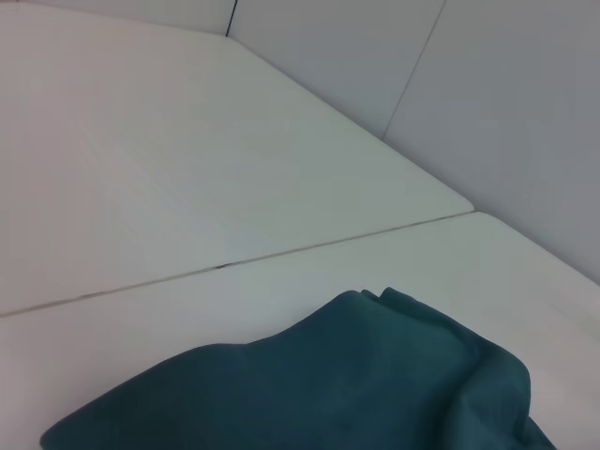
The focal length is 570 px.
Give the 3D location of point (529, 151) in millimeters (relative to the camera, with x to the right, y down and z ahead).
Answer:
(308, -101, 754)

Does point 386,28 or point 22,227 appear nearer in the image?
point 22,227

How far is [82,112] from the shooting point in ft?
1.928

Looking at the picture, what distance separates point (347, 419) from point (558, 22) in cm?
59.7

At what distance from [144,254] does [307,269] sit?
139 millimetres

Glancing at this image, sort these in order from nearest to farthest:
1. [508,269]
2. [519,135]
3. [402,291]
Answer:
[402,291], [508,269], [519,135]

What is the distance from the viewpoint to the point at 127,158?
53.8 centimetres

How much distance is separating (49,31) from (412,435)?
0.680m

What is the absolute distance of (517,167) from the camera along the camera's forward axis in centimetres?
76.7

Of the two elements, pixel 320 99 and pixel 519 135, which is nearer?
pixel 519 135

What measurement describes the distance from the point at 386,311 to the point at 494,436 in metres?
0.110

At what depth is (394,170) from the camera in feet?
2.616

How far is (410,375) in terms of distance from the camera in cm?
38.1

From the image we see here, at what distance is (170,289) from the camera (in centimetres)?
40.1

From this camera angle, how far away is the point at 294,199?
598 mm

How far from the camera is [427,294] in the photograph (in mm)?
528

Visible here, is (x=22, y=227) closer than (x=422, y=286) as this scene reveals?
Yes

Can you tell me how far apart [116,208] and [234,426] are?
0.228 m

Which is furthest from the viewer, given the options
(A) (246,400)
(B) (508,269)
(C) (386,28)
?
(C) (386,28)

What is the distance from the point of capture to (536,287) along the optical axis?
63.4 cm

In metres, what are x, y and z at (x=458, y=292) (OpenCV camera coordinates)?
(0.160, 0.061, 0.556)

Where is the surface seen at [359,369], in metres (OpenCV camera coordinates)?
(0.043, 0.092, 0.373)

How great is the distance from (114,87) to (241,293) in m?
0.369
